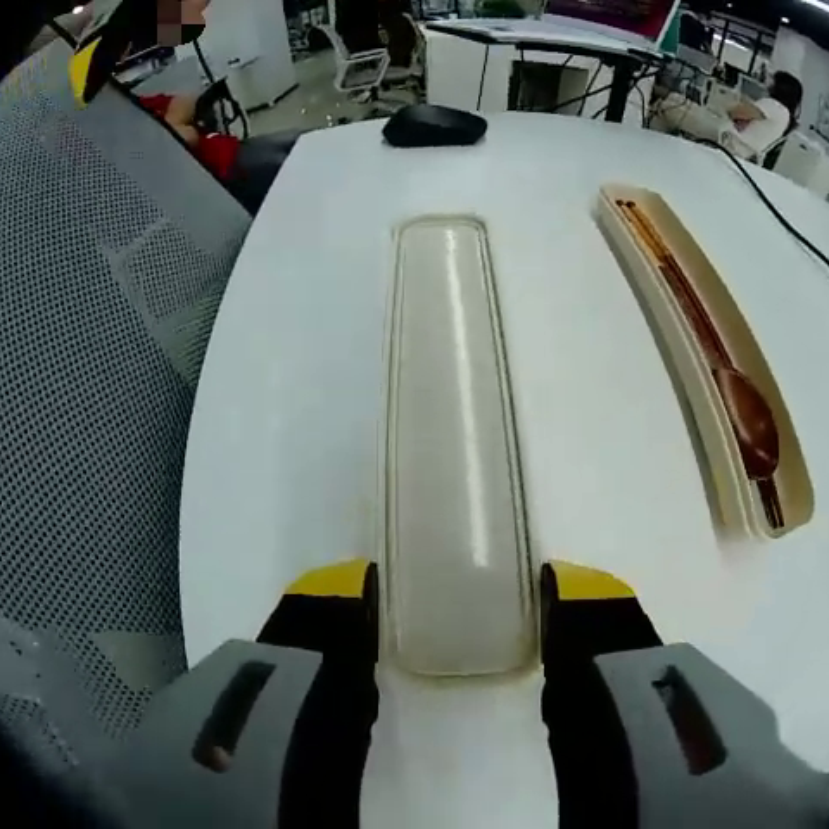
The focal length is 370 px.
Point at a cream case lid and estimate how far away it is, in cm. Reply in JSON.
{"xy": [451, 432], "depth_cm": 14.2}
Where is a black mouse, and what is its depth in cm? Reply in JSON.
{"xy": [434, 125], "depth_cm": 26.1}
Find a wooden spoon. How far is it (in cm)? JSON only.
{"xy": [750, 423], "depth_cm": 12.5}
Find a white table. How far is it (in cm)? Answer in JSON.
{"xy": [313, 346], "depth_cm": 16.9}
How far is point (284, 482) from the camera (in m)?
0.137
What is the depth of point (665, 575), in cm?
11.6
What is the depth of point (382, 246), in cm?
20.4
